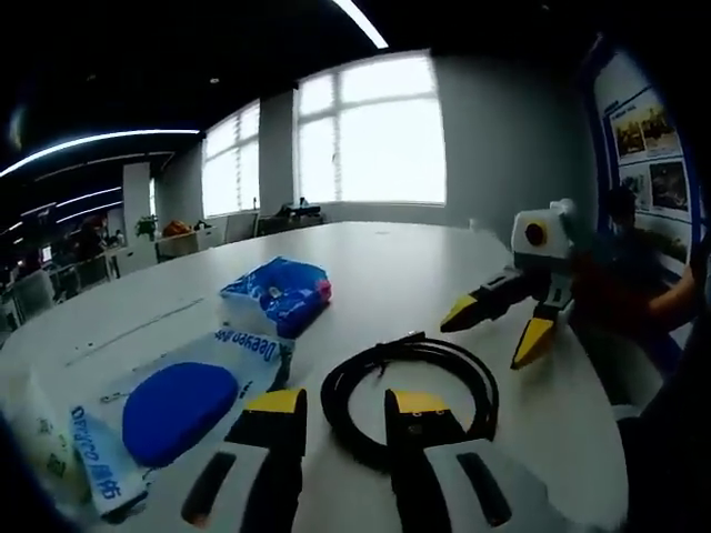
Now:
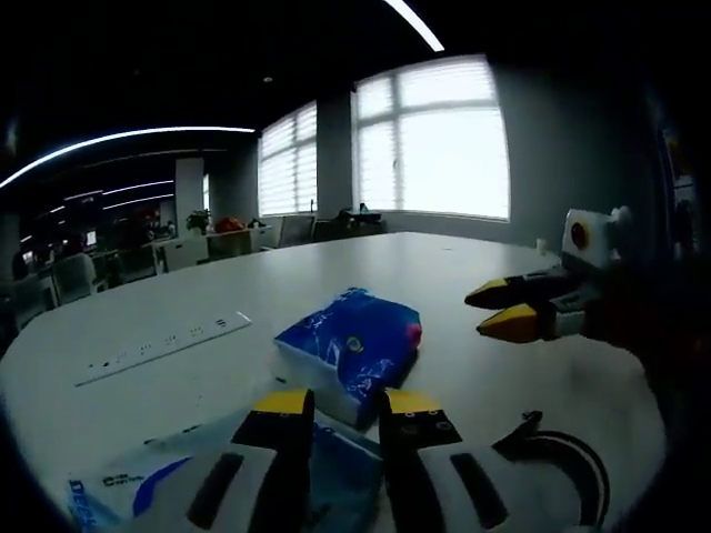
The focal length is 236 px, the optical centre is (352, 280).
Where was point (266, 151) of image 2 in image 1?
[209, 152]
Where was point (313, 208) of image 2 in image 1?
[256, 205]
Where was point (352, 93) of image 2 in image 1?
[295, 91]
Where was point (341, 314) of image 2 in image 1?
[264, 273]
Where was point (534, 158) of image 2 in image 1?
[471, 145]
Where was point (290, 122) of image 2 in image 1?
[234, 122]
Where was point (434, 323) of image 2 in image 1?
[350, 285]
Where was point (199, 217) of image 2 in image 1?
[147, 222]
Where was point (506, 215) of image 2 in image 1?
[442, 200]
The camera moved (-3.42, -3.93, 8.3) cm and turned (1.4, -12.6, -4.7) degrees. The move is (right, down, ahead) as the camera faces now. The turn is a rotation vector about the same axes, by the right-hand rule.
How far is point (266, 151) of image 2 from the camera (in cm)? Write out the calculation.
In image 1: (209, 152)
Lens distortion: too large to triangulate
Depth ≈ 424.9 cm
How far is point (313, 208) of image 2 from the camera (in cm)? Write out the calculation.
In image 1: (256, 205)
Lens distortion: too large to triangulate
Depth ≈ 364.4 cm
